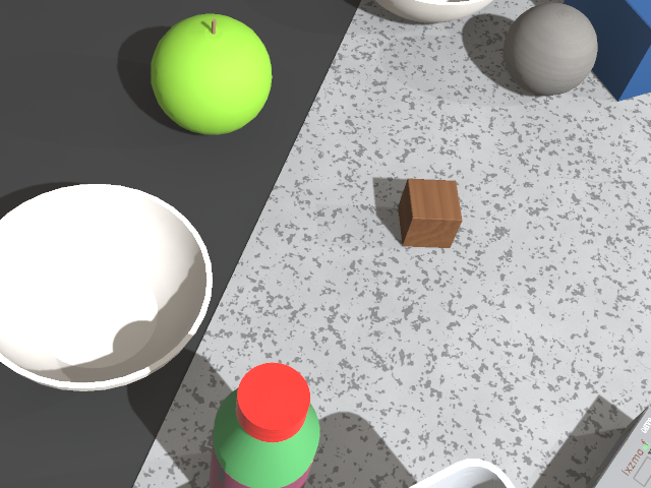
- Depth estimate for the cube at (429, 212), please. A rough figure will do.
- around 536 millimetres
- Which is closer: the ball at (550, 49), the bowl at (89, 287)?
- the bowl
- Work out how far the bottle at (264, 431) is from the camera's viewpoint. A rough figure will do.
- around 360 millimetres
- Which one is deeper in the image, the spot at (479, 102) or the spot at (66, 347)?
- the spot at (479, 102)
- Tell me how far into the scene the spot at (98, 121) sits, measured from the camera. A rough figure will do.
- around 583 millimetres
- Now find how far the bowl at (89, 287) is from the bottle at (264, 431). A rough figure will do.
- around 191 millimetres
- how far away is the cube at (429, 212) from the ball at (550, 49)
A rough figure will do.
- around 156 millimetres
